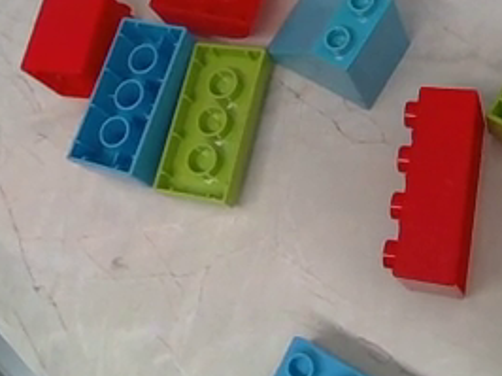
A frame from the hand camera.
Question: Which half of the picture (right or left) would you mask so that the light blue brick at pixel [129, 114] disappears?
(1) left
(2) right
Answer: 1

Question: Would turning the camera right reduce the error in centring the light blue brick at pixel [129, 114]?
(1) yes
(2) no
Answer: 2

